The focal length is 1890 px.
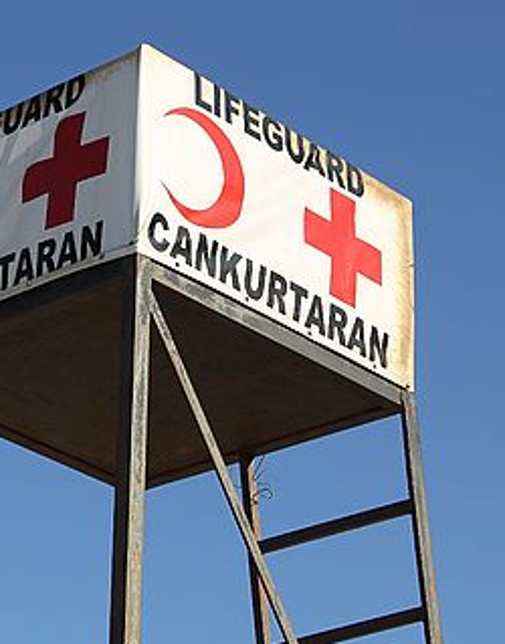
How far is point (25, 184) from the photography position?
1120 centimetres

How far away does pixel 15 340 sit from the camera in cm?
1124

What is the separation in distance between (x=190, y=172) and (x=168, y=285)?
82 centimetres

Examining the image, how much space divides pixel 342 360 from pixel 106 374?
1.47 meters

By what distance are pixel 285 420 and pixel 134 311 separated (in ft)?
9.25

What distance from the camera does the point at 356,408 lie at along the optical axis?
12302 millimetres

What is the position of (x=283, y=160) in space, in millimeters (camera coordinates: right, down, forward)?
(192, -995, 11670)

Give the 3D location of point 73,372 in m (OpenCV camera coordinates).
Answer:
(-1.11, 0.31, 11.72)

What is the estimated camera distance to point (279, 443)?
42.9ft

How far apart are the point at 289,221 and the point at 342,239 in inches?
20.9

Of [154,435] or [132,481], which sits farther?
[154,435]

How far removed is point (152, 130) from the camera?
10763mm

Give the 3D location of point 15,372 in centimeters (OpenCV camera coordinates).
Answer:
(-147, 31, 1168)

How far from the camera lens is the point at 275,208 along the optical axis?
11.4 meters

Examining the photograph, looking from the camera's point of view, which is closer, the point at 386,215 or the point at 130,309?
the point at 130,309

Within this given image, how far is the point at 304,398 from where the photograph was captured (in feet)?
40.1

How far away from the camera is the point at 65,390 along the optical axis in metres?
12.0

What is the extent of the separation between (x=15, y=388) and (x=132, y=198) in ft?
6.55

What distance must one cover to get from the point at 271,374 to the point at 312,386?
0.32 meters

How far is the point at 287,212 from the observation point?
1152 centimetres
